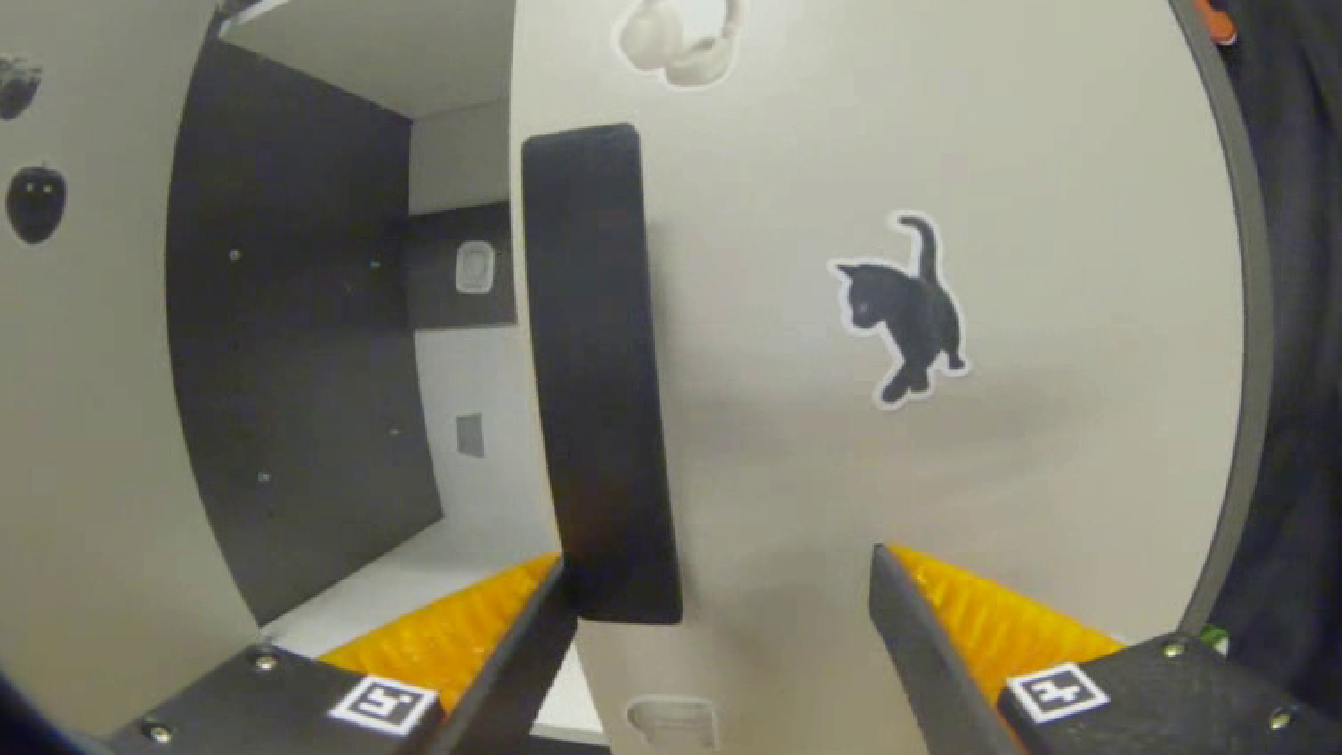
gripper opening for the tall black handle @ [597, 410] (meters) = 0.029
